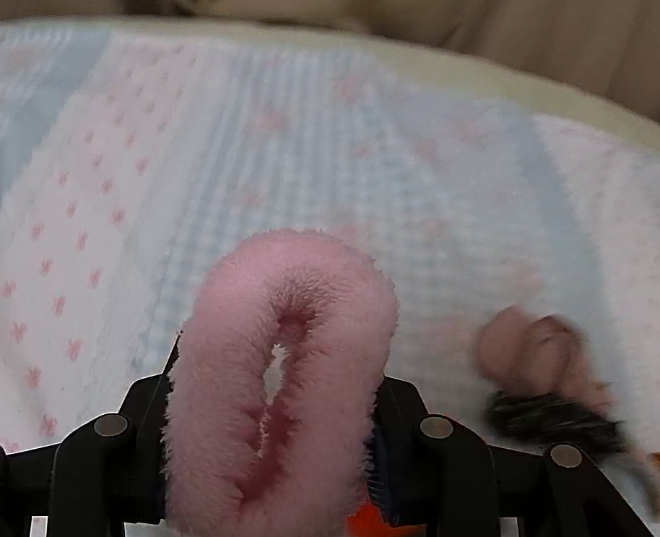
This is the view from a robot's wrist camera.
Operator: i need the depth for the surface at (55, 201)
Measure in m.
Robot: 0.276
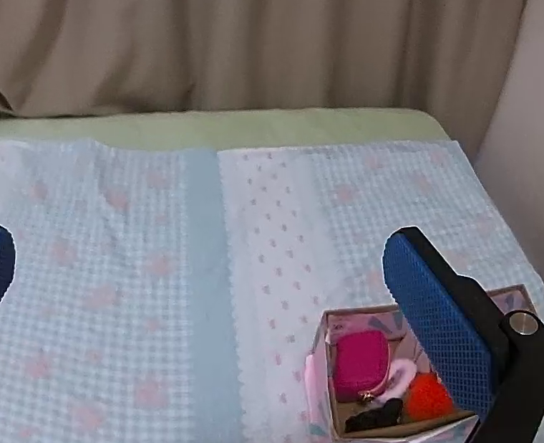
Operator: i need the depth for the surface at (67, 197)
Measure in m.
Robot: 0.740
